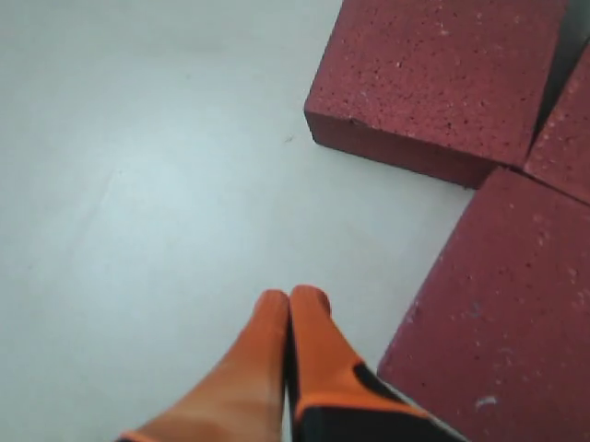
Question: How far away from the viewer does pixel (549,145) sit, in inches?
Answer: 8.9

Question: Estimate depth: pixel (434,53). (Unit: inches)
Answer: 9.8

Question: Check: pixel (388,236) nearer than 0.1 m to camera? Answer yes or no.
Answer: no

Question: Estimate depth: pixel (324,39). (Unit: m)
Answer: 0.324

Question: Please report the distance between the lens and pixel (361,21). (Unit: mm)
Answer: 263

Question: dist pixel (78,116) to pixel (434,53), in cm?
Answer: 26.3

